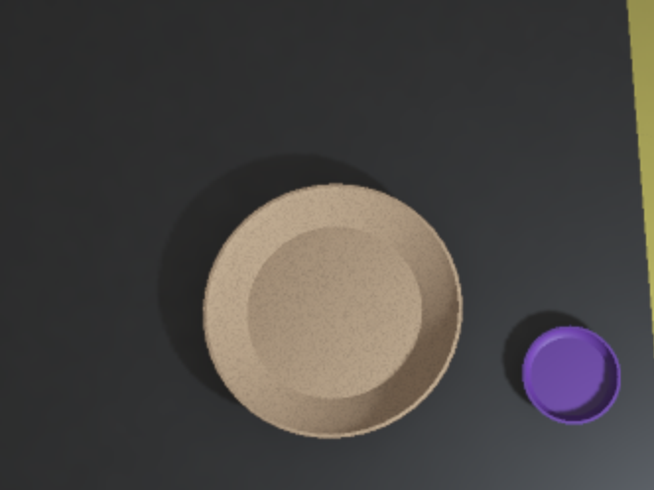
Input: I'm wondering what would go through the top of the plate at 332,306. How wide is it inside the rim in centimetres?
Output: 26 centimeters
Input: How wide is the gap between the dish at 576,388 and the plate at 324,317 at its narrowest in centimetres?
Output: 7 centimeters
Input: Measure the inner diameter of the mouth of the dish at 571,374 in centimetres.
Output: 9 centimeters
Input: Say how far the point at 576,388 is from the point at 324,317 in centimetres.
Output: 27 centimeters
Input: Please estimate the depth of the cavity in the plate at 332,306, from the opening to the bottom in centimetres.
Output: 2 centimeters
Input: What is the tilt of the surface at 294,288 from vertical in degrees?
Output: 90°
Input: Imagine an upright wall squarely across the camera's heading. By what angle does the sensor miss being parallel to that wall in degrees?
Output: 74°
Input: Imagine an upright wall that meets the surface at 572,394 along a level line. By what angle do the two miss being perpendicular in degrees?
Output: 0°
